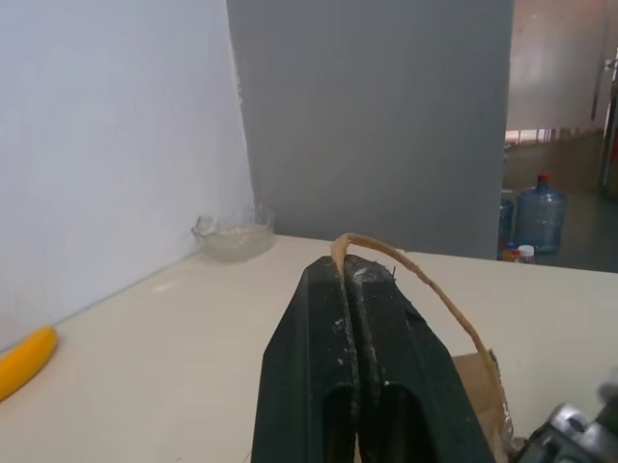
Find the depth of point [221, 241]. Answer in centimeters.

73.4 cm.

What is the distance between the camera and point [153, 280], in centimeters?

70.2 cm.

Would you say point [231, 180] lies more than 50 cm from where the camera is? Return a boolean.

True

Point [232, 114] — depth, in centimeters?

84.5 cm.

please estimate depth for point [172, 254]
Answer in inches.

29.5 in.

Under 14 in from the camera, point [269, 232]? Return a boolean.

False

